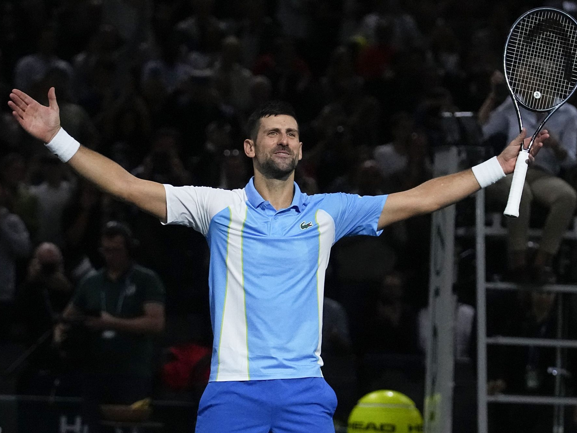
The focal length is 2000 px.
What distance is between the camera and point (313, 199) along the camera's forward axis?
8.73m

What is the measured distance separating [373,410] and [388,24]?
10644mm

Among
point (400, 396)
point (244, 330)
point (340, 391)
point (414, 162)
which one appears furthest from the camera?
point (414, 162)

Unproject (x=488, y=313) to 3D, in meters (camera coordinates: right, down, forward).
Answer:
(1.64, 0.80, 16.36)

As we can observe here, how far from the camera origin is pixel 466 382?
15486 mm

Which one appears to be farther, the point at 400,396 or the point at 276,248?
the point at 400,396

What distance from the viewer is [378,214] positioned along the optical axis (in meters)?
8.73

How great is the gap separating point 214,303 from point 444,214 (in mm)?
5663

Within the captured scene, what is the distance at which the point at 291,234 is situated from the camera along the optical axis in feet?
27.4

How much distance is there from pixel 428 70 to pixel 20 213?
5.20m

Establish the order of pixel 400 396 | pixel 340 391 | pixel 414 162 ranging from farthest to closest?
pixel 414 162 > pixel 340 391 > pixel 400 396

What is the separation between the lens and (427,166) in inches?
732

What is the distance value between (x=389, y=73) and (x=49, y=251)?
672cm

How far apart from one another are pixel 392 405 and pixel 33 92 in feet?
28.6

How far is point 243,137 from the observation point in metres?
19.5

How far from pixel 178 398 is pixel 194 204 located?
23.6ft

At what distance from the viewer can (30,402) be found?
49.7ft

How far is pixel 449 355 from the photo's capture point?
44.1 feet

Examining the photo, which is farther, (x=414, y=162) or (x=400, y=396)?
(x=414, y=162)

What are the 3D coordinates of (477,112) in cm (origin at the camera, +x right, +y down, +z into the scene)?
(194, -107, 2058)

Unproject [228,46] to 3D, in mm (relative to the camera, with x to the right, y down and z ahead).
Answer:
(-640, -1804, 21202)

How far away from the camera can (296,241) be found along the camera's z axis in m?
8.30

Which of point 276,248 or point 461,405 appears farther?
point 461,405
